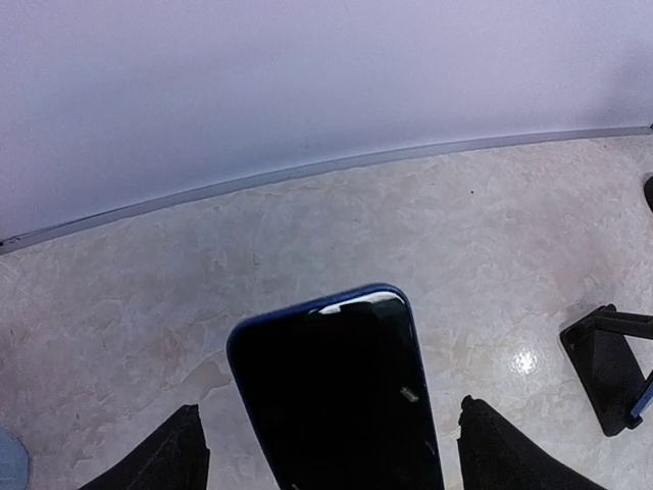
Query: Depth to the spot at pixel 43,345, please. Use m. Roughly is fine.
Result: 0.28 m
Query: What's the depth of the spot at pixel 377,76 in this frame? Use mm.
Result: 334 mm
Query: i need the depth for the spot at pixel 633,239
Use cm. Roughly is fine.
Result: 33 cm
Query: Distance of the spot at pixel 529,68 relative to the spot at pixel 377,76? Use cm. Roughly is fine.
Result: 20 cm
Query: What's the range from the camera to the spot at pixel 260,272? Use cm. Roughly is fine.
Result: 32 cm
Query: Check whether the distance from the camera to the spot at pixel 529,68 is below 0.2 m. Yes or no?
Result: no
